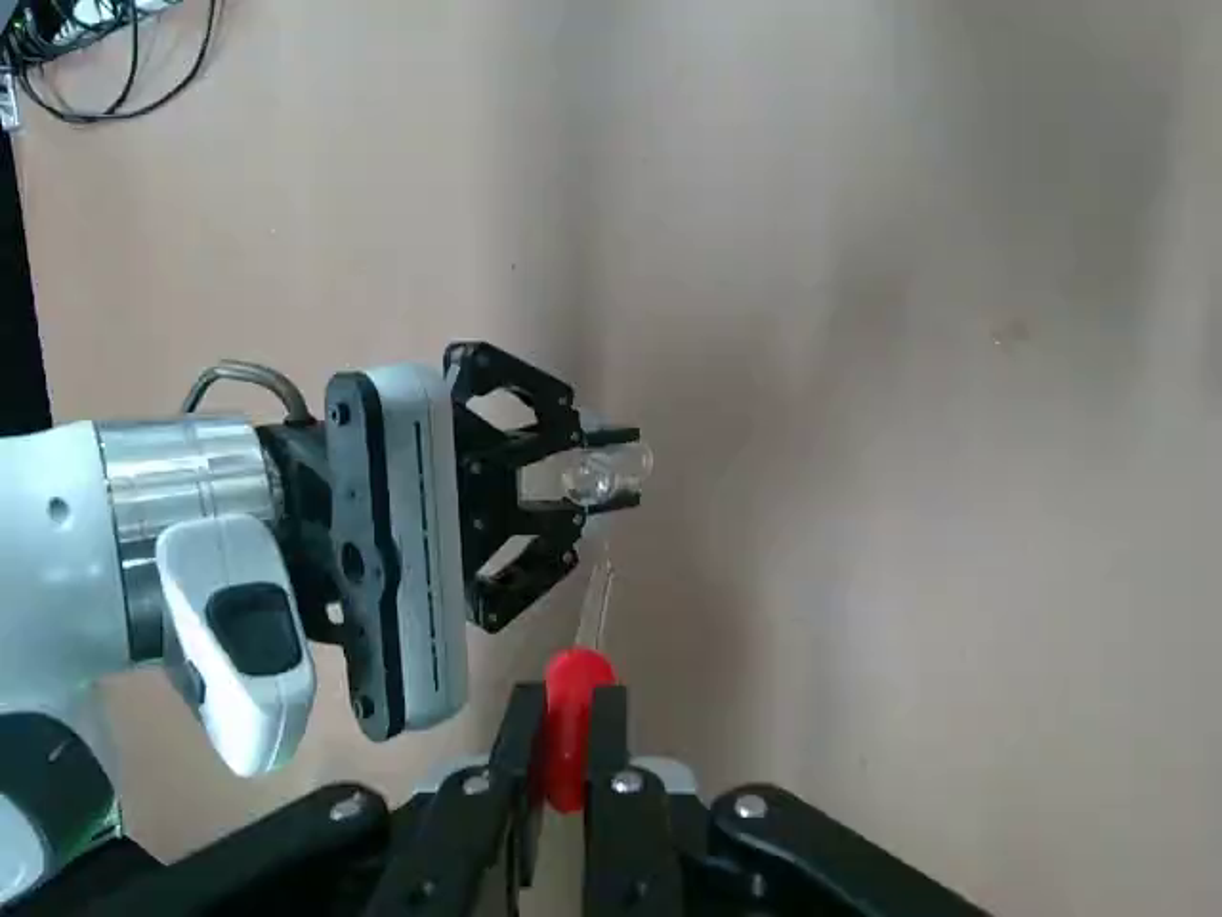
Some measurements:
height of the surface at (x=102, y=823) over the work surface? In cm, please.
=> Around 37.5 centimetres
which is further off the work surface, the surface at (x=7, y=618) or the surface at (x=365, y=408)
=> The surface at (x=7, y=618)
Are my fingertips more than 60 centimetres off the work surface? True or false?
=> False
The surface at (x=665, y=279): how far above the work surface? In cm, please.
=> Around 0.0 centimetres
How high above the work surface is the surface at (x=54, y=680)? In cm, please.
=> Around 38.4 centimetres
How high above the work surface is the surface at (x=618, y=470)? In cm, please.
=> Around 15.9 centimetres
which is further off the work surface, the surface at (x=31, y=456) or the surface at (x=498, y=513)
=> The surface at (x=31, y=456)
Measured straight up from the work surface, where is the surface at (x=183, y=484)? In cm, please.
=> Around 34.9 centimetres
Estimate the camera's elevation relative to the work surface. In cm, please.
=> Around 47.0 centimetres
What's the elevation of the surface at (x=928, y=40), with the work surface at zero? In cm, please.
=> Around 0.0 centimetres
